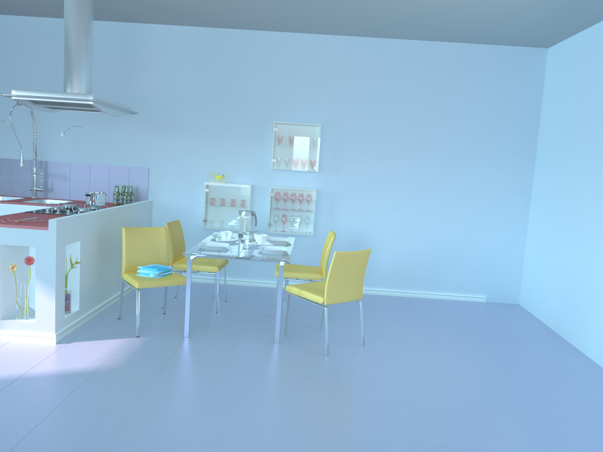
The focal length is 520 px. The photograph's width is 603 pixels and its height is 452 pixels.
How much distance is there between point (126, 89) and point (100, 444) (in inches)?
148

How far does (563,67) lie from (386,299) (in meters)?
2.62

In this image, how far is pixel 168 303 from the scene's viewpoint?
4.43 meters

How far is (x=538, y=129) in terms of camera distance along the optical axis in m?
5.06

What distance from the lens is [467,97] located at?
5.04 metres

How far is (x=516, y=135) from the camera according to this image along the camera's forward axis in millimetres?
5066

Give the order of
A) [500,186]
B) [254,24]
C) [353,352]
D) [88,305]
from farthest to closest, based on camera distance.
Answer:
[500,186] > [254,24] > [88,305] > [353,352]

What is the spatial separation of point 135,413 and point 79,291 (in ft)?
4.77

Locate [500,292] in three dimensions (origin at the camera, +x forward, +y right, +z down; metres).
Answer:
(5.24, 1.99, 0.67)

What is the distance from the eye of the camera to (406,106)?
5061 millimetres

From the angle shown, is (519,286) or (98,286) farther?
(519,286)

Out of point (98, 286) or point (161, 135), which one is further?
point (161, 135)

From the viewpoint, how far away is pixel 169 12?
180 inches

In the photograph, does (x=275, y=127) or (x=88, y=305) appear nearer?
(x=88, y=305)

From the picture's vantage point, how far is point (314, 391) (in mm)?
2888

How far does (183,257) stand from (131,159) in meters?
1.29

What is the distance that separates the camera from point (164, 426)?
7.91 feet

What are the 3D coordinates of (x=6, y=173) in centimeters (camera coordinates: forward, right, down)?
(521, -294, -52)

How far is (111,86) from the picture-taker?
5.10 meters

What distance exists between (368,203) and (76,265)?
2.75 metres

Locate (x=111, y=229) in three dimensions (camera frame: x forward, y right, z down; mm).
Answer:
(4169, -1521, 26)

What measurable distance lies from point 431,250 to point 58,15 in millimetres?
4244

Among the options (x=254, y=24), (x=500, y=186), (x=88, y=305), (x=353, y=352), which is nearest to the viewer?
(x=353, y=352)
